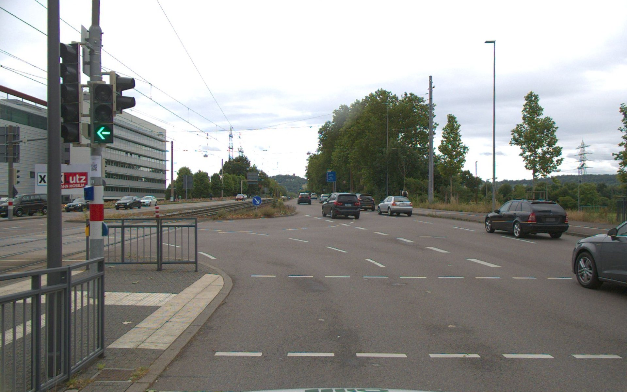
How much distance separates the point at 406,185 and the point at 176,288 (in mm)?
51283

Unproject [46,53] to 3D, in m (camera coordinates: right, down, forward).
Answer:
(-2.21, -1.08, 4.28)

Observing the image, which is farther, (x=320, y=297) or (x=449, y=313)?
(x=320, y=297)

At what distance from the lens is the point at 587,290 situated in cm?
886

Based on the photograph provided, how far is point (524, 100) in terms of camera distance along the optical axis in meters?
35.9

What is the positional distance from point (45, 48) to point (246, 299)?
185 inches

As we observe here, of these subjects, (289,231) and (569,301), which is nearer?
(569,301)

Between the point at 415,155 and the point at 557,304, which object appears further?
the point at 415,155

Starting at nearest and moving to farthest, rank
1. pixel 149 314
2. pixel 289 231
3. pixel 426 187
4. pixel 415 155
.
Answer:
1. pixel 149 314
2. pixel 289 231
3. pixel 426 187
4. pixel 415 155

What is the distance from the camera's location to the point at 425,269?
11374 millimetres

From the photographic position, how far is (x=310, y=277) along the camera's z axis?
10.2 metres

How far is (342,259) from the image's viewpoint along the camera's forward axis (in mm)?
12928

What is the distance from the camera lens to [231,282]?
9496 mm

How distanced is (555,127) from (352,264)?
2788cm

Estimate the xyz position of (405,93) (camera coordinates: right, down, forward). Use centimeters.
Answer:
(1099, -1197, 6684)

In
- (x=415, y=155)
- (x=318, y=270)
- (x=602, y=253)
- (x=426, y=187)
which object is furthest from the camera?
(x=415, y=155)

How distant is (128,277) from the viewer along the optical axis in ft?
31.4

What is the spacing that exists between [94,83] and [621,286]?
8960mm

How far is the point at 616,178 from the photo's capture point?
24751 mm

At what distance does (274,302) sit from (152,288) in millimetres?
2212

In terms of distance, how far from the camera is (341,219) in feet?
105

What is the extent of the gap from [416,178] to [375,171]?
1265cm

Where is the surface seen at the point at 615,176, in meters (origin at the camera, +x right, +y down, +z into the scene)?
(14.41, -0.76, 25.63)
